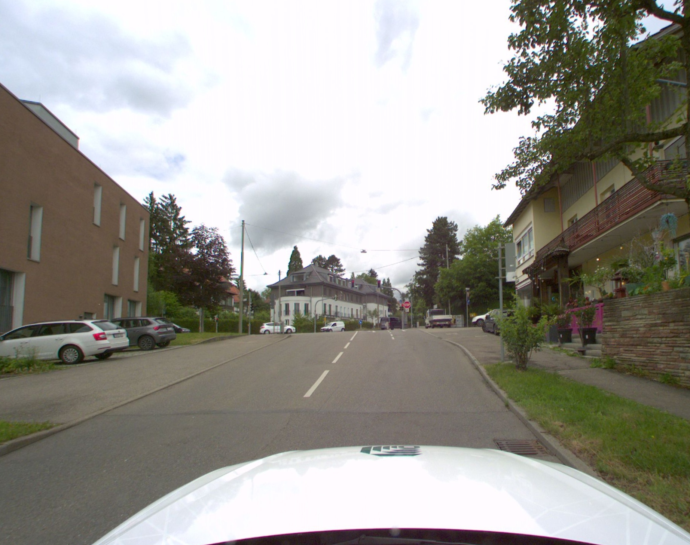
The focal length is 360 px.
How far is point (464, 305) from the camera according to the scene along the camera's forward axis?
39.5 meters

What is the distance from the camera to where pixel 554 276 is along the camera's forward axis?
1807 centimetres

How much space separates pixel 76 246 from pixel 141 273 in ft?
26.7

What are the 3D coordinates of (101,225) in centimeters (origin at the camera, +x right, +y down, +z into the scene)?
(-1454, -266, 2432)

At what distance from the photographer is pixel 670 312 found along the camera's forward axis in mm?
6485

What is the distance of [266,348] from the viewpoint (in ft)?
59.4

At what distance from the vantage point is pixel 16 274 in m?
17.6

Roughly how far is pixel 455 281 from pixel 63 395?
34518 mm

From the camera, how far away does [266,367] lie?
10.9m

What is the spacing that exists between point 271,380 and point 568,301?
41.0 ft

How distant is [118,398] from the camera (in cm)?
746

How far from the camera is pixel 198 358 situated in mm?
13838

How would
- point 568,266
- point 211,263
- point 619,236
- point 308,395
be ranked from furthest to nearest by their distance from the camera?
1. point 211,263
2. point 568,266
3. point 619,236
4. point 308,395

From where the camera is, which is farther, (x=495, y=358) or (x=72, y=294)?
(x=72, y=294)

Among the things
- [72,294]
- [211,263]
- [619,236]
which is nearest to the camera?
[619,236]

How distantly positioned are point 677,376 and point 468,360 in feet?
17.6

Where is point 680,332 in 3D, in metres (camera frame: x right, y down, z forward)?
(6.48, 1.12, 6.23)

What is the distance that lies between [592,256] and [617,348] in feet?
28.4

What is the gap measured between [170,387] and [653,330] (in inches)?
421

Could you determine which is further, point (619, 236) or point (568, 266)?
point (568, 266)

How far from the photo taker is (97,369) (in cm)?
1151

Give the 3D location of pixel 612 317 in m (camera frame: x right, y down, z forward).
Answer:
(6.63, 1.08, 8.20)

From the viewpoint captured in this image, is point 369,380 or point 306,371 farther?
point 306,371
